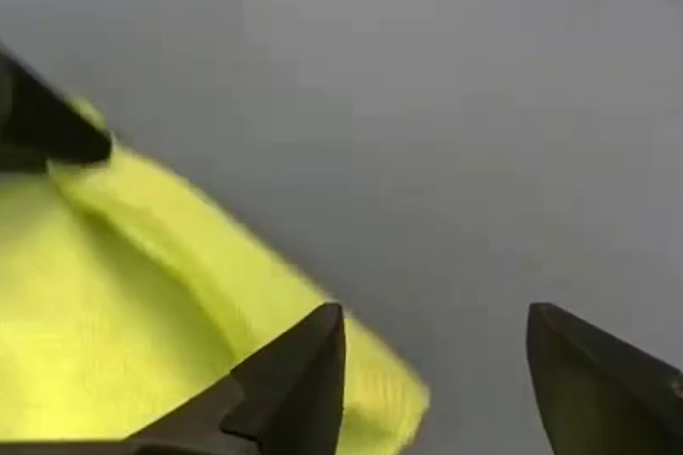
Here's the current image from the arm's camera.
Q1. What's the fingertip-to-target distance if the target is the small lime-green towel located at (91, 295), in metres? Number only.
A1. 0.119

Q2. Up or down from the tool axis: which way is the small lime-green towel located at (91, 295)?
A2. down

